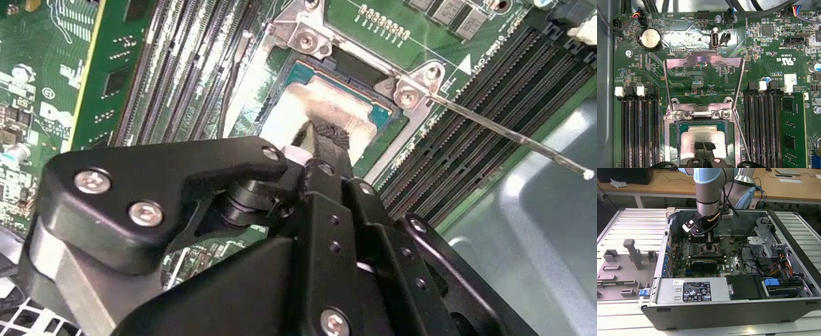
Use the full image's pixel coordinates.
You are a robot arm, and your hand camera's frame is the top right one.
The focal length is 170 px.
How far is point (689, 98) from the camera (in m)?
0.17
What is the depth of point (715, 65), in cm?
17.4
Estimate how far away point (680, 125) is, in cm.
16.7
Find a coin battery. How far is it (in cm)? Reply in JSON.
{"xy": [651, 38], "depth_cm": 17.2}
